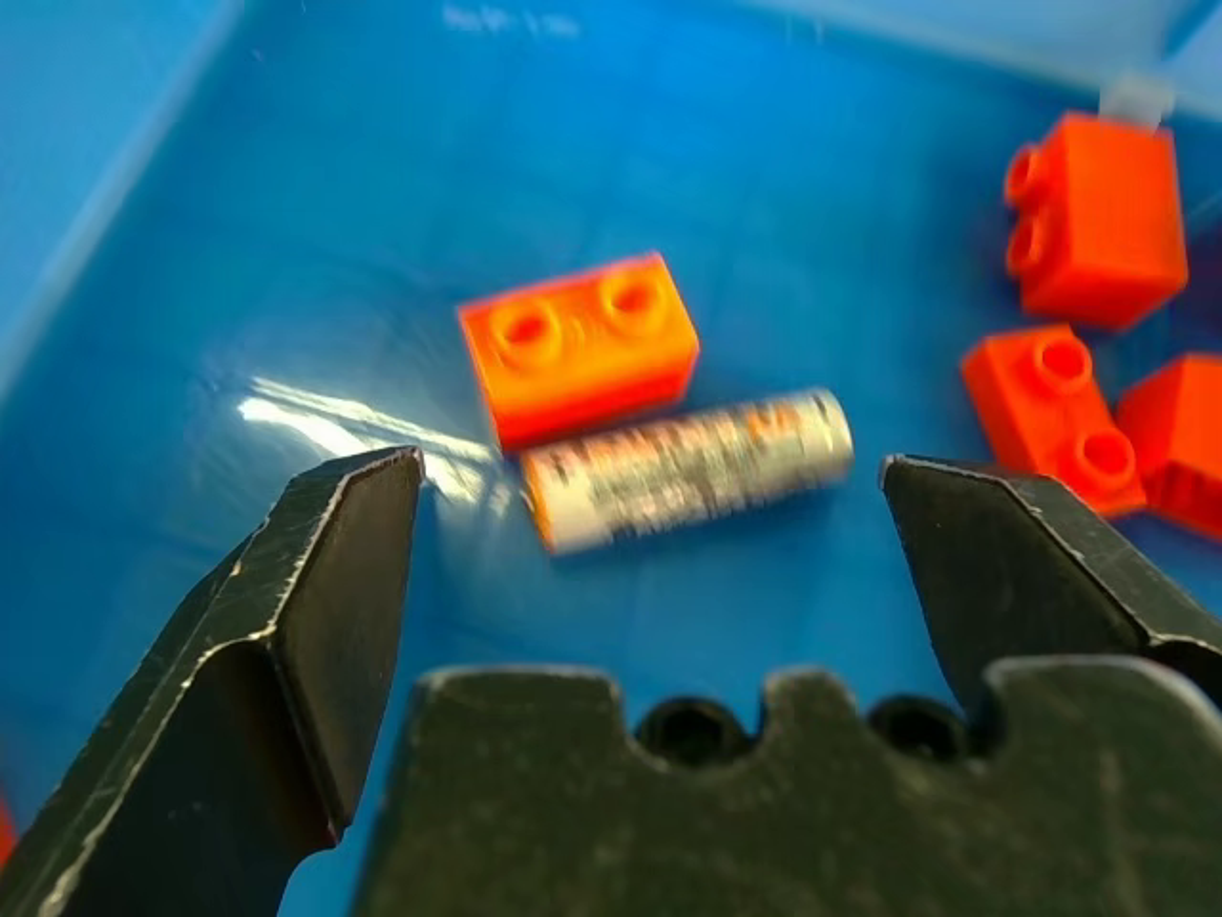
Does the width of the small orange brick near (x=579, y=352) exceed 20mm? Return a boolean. true
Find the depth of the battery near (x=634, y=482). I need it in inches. Its depth is about 4.1in.
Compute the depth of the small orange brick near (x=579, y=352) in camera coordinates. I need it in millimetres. I'd say 103mm.
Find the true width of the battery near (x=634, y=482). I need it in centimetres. 1.5cm or so.
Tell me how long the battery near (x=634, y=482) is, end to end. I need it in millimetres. I'd say 47mm.
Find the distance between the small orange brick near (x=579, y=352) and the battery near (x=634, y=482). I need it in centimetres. I get 1.9cm.
